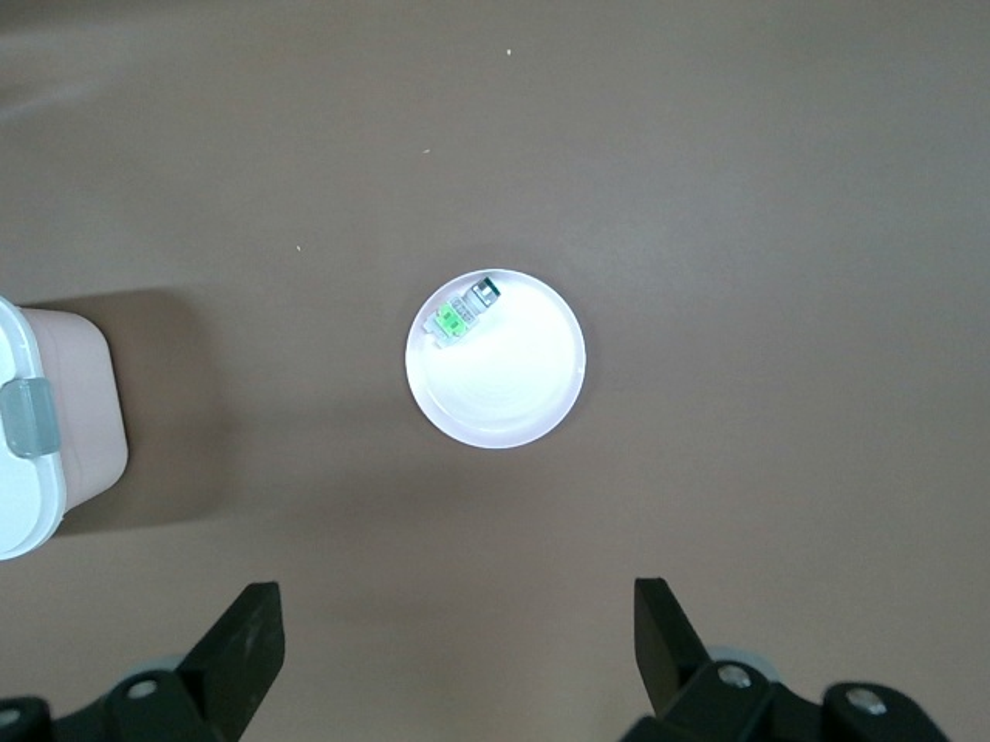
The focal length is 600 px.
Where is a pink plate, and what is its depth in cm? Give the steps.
Location: (503, 387)
Opposite edges: (495, 269), (495, 449)
Size in the image = 449 - 269 = 180 px
Actual size ≈ 18.5 cm
Depth = focal length * actual size / size in the image = 600 * 18.5 / 180 = 61.7 cm
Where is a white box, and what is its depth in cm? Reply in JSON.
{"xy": [39, 449], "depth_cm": 49.5}
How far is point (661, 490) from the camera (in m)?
0.640
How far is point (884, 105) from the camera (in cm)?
59.4
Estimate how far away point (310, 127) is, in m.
0.614
